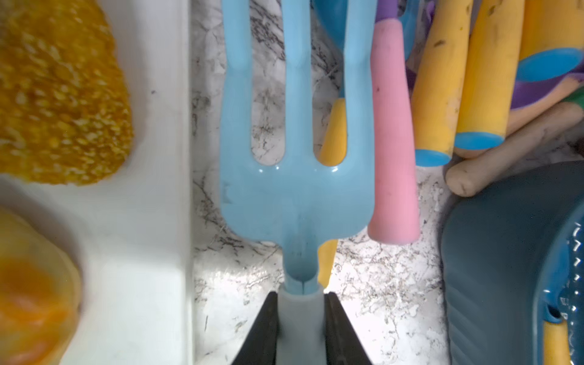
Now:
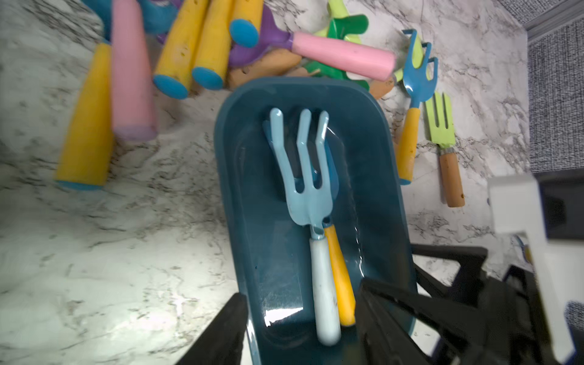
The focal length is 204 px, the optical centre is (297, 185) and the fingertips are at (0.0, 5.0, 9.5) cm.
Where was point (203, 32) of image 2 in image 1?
[479, 65]
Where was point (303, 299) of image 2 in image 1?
out of view
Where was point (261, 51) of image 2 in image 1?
[549, 87]
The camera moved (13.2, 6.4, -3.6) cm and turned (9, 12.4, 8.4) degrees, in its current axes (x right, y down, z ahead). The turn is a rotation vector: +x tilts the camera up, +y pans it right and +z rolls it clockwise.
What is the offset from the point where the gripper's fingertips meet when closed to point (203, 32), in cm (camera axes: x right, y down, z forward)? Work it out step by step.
In image 1: (479, 65)
Lens distortion: small
With the camera's turn undone = (479, 65) rotated by (-9, -12.4, -8.4) degrees = (390, 100)
Shift in x = 390 − 203 = 187 px
Pixels from centre = 390 − 297 = 93 px
Depth = (focal length × move right − pixels from centre × move ahead) / shift = (204 × 13.2 − 93 × (-3.6)) / 187 = (2692.8 − (-334.8)) / 187 = 3027.6 / 187 = 16.2 cm
Right of the camera ≈ -7.5 cm
Down from the camera ≈ -11.4 cm
Offset = (right, down, depth) − fingertips = (-7.5, -11.4, 16.2) − (0.0, 5.0, 9.5) = (-7.5, -16.4, 6.7) cm
Between the fingers? no
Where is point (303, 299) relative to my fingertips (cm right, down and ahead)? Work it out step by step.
In image 1: out of view, so can't triangulate
Depth ≈ 20.8 cm
Right of the camera ≈ 0.6 cm
Down from the camera ≈ 10.9 cm
Offset = (right, down, depth) − fingertips = (0.6, 10.9, 20.8) − (0.0, 5.0, 9.5) = (0.6, 5.9, 11.3) cm
Between the fingers? no
